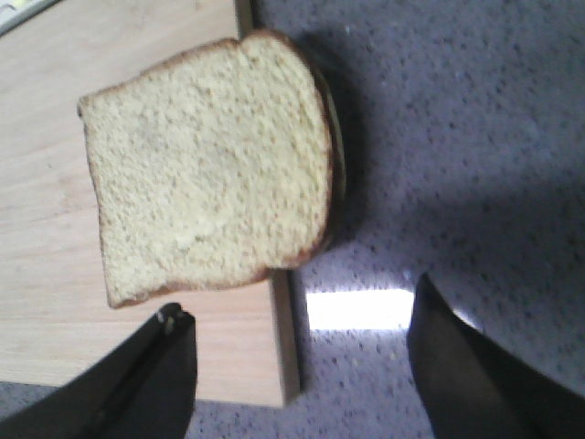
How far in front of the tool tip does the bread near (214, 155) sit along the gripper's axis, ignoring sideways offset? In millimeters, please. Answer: 107 mm
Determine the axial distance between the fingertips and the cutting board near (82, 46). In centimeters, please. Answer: 19.7 cm
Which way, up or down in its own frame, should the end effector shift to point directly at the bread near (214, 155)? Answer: up
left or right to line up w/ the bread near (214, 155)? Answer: left
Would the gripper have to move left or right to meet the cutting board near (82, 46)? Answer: left
